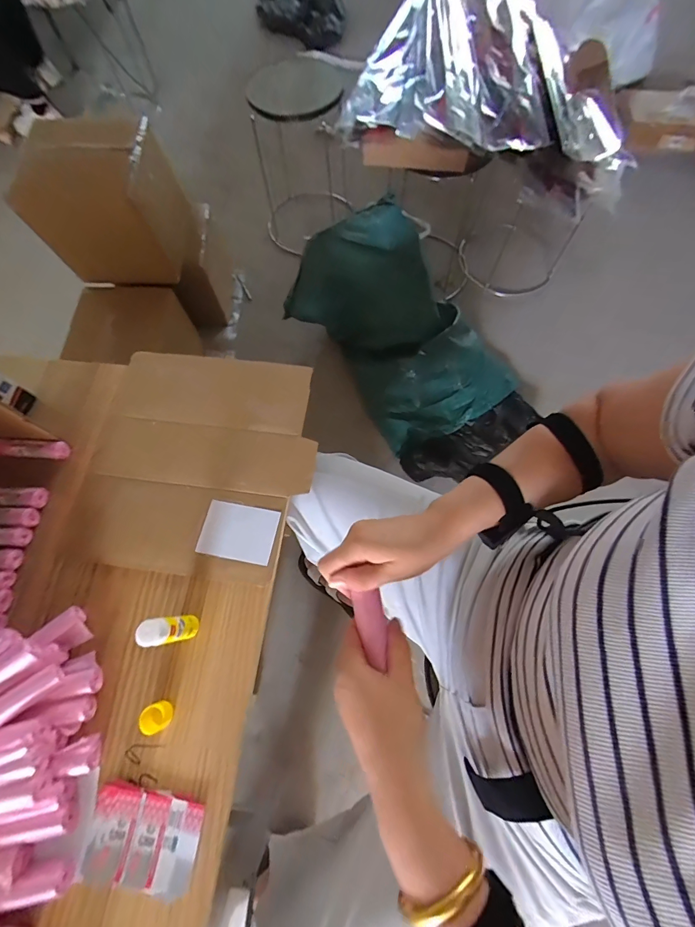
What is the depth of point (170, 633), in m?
0.446
